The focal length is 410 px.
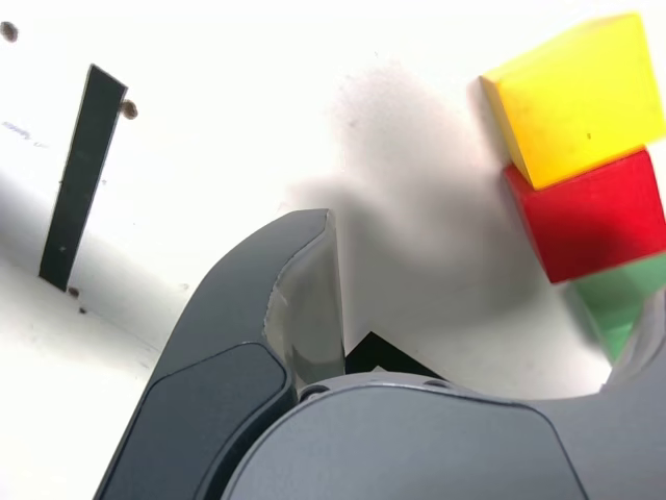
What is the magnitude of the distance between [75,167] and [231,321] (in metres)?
0.190

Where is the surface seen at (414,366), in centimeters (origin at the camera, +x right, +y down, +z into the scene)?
(5.0, 6.7, 23.7)

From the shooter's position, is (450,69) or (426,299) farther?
(426,299)

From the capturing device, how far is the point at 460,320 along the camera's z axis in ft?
0.710

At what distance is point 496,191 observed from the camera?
182 millimetres

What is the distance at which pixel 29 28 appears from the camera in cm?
18.9

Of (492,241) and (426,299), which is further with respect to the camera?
(426,299)

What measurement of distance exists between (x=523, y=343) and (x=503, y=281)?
40 mm

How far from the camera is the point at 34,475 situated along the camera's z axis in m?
0.386

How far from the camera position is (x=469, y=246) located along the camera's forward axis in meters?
0.197

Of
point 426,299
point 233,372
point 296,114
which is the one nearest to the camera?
point 233,372

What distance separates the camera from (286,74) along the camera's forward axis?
0.177 m

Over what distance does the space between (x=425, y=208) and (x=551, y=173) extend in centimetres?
6.3

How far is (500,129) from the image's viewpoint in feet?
0.556

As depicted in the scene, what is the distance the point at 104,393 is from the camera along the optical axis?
306 mm

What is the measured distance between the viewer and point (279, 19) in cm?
16.7

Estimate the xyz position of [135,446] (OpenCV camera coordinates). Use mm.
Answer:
(-30, 31, 63)

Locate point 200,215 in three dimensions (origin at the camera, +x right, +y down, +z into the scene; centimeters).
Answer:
(-6.9, -1.9, 21.8)

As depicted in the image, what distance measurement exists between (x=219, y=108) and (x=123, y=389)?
0.226m

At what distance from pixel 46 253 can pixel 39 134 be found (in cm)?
7.7

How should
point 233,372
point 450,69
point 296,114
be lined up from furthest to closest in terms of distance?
point 296,114
point 450,69
point 233,372

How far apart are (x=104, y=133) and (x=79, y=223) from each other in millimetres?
61

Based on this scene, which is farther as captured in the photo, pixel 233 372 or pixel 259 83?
pixel 259 83
